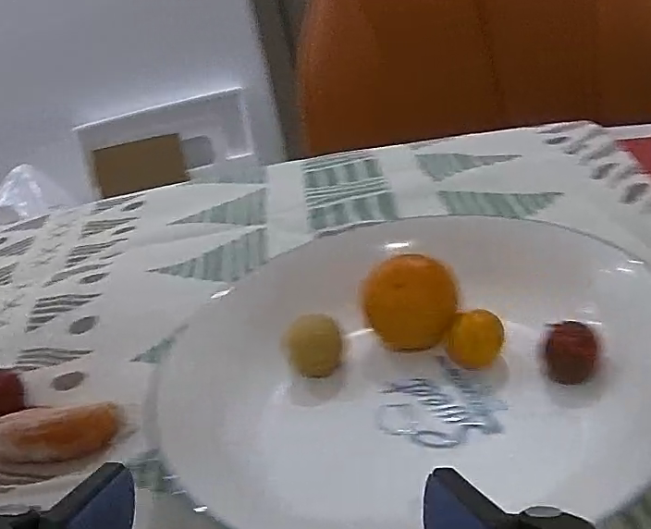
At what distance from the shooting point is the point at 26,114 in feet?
5.67

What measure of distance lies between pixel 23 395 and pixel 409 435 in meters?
0.20

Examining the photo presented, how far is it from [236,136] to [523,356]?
1.54m

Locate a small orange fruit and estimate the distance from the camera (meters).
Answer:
(474, 338), 0.272 meters

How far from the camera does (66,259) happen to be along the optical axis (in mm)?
475

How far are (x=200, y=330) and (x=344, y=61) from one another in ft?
1.62

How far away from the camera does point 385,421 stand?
10.45 inches

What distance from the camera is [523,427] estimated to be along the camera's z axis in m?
0.25

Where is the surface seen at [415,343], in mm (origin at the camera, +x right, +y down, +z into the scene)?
(38, 33, 291)

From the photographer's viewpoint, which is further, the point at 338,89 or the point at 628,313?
the point at 338,89

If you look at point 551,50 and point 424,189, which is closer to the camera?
point 424,189

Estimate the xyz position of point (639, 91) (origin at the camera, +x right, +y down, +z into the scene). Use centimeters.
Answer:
(36.7, -20.5, 73.0)

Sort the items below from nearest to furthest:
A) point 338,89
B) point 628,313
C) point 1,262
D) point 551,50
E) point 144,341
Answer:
point 628,313 → point 144,341 → point 1,262 → point 338,89 → point 551,50

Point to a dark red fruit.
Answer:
(570,350)

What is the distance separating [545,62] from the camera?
769 mm

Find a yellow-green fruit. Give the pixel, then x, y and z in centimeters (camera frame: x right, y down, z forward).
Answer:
[315,343], at (-0.4, 3.3, 28.9)

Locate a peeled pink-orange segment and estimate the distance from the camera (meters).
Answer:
(55,431), 0.275 meters

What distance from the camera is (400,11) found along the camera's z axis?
0.74 meters

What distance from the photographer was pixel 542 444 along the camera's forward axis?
23.7 centimetres

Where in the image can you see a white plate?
(255, 480)

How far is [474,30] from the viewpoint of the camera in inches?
30.27

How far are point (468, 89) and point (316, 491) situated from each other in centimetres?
63.0
